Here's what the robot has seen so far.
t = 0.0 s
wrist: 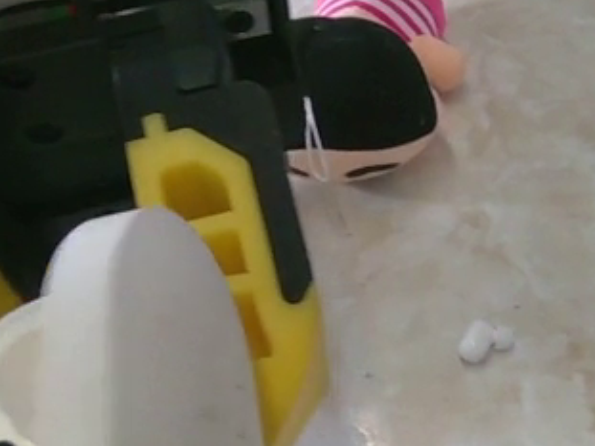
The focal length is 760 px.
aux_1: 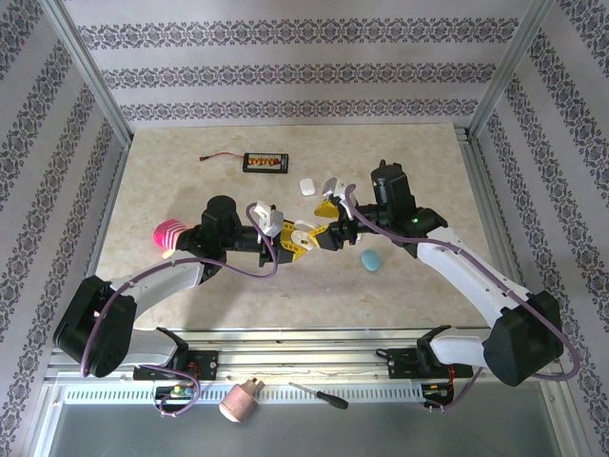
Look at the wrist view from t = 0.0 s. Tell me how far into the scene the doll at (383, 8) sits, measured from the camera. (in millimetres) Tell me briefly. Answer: Somewhere near 462 mm.
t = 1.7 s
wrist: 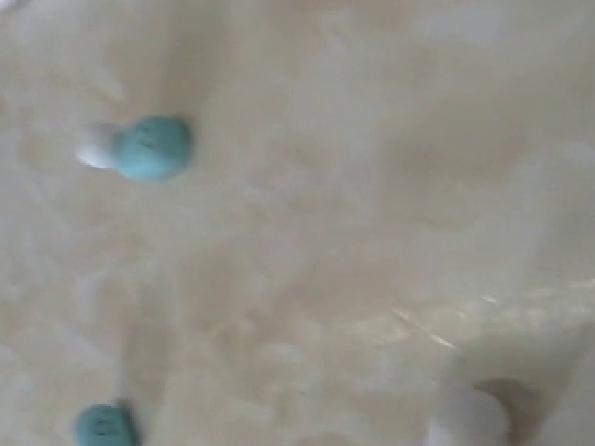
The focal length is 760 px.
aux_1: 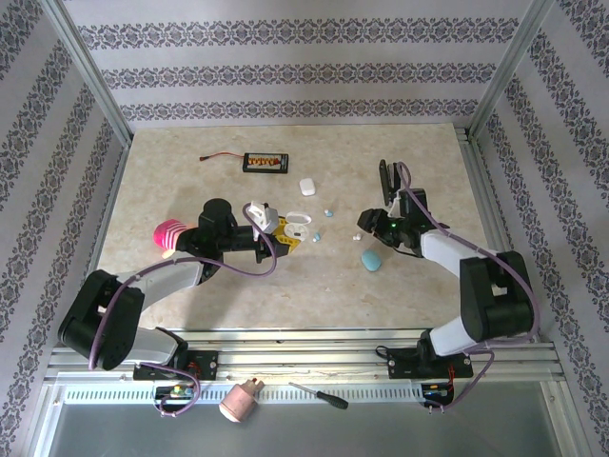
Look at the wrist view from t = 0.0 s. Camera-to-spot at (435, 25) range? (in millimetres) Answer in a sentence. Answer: The depth is 480 mm.
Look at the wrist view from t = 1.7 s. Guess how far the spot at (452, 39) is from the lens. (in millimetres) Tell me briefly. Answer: Looks like 147 mm.
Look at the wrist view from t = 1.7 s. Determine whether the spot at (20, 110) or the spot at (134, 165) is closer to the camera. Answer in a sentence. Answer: That would be the spot at (134, 165).
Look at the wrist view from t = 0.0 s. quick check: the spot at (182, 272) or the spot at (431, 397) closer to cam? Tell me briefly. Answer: Closer: the spot at (182, 272)
